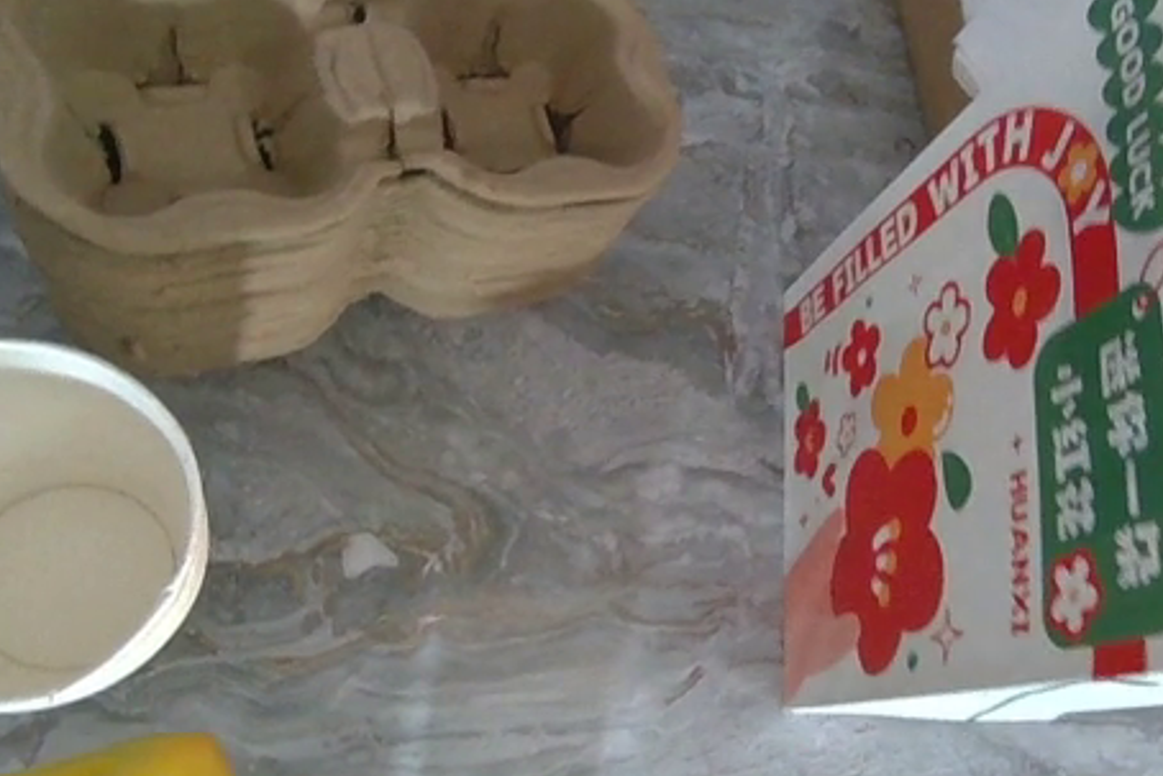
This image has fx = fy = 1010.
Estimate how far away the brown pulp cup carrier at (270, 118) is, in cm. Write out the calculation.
True span: about 21.7 cm
Opposite edges: (0, 170), (657, 44)
Apparent span = sqrt((657 - 0)^2 + (170 - 44)^2) = 669 px
Distance = focal length * true span / apparent span = 1010 * 21.7 / 669 = 32.8 cm
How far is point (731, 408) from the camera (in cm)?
49.6
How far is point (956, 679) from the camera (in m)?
0.32
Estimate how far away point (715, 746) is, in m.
0.44
